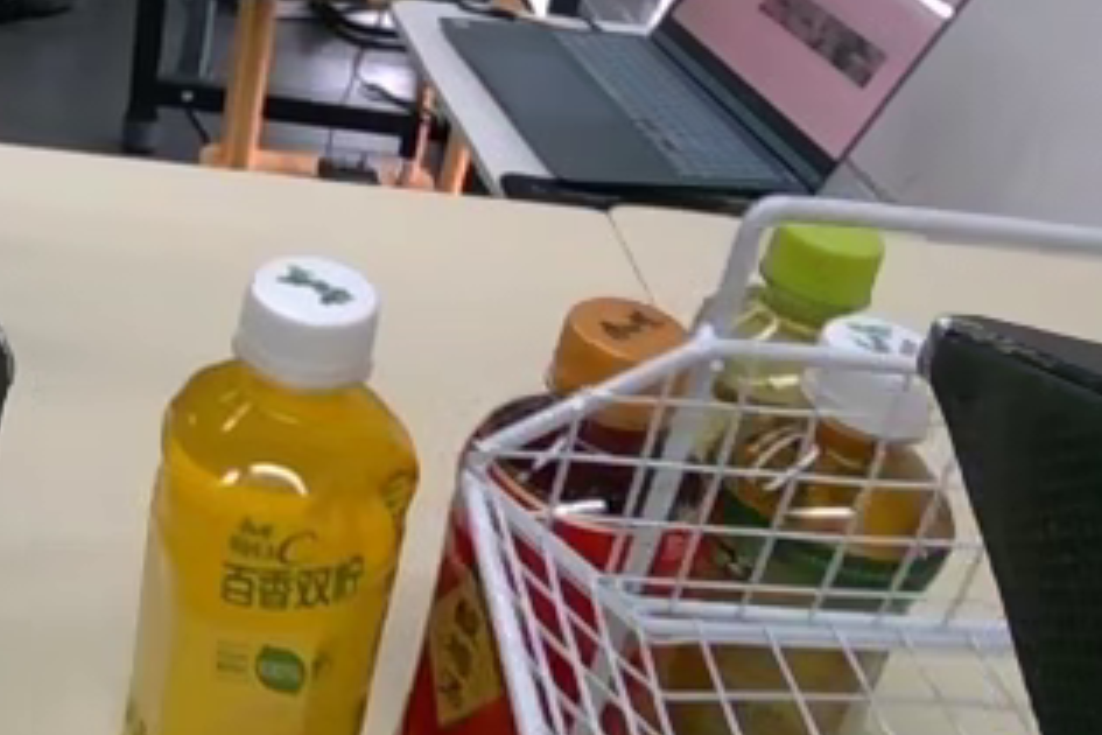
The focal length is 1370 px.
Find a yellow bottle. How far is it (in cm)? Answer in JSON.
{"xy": [260, 579], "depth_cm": 30.3}
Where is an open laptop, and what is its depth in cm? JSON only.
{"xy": [788, 22], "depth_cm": 112.7}
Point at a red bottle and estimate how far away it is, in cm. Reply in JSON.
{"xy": [467, 691], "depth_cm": 33.5}
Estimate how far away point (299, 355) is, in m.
0.29
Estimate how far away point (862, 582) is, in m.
0.31
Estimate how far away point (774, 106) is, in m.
1.11
